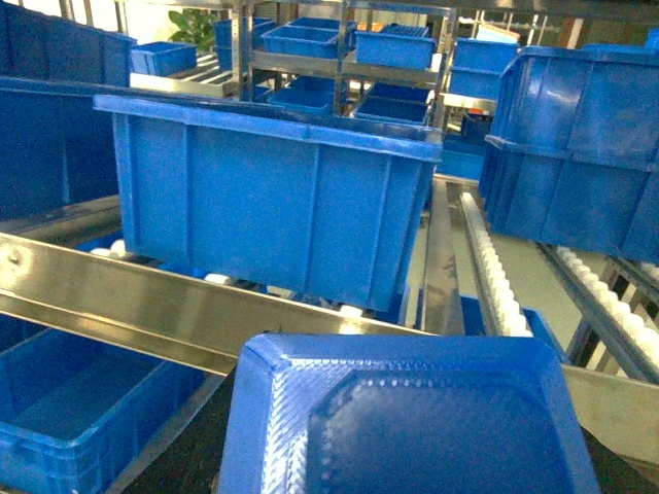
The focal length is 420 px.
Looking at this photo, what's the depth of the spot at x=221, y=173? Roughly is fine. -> roughly 0.41 metres
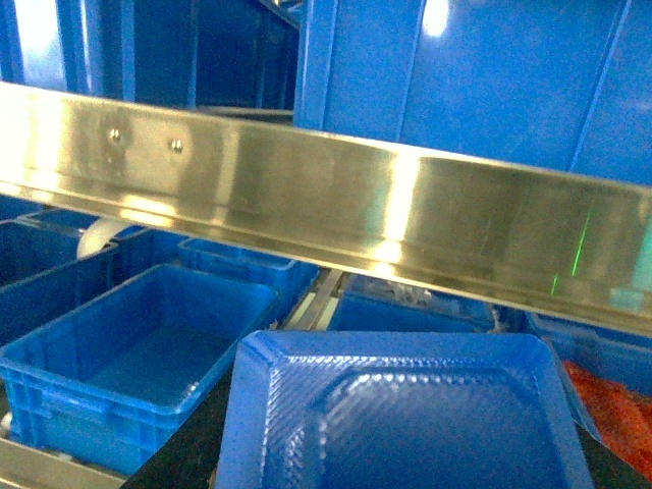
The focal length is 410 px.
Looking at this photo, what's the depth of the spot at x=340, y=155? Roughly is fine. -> roughly 0.29 metres
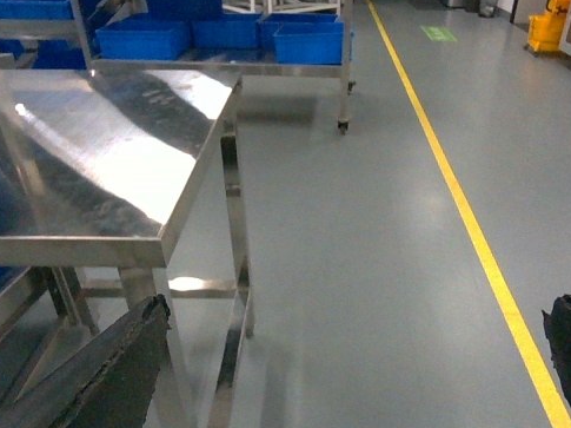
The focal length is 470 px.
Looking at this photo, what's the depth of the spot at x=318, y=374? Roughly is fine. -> roughly 1.30 metres
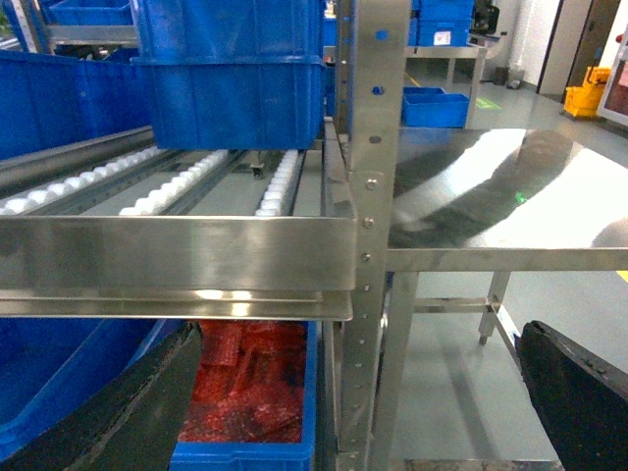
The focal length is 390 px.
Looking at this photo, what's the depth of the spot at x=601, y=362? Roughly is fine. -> roughly 0.08 metres
